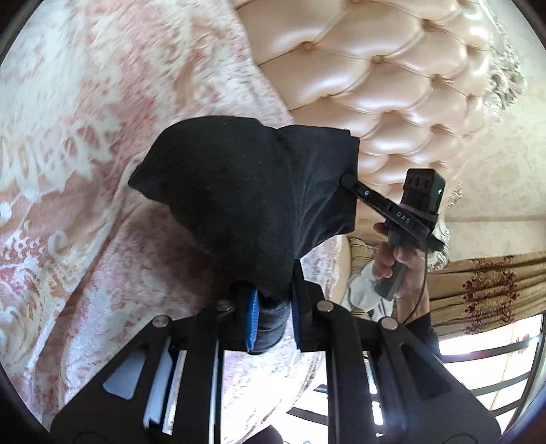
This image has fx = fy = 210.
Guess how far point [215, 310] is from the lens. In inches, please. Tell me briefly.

I'd say 2.9 in.

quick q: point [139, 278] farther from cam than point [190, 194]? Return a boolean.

true

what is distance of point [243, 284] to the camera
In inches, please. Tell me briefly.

The camera is 3.8 in from point [243, 284].

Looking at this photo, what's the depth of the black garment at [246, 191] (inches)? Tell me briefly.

4.1 in, roughly.

